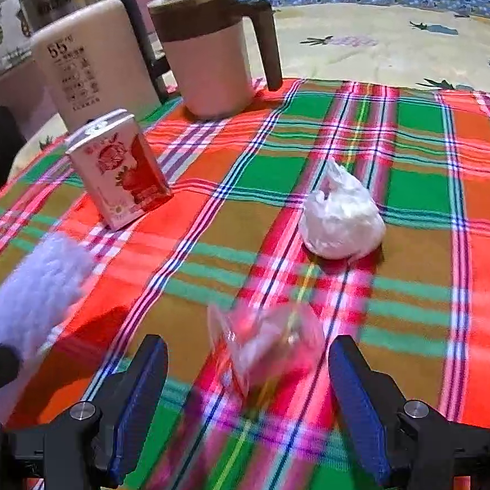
Between the white wad at x=342, y=221 and the strawberry carton at x=119, y=178, which is further from where the shot was taken? Answer in JSON.
Answer: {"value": "strawberry carton"}
How wide must the gripper open to fit around the white wad at x=342, y=221? Use inches. Answer in JSON.
Answer: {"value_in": 1.8}
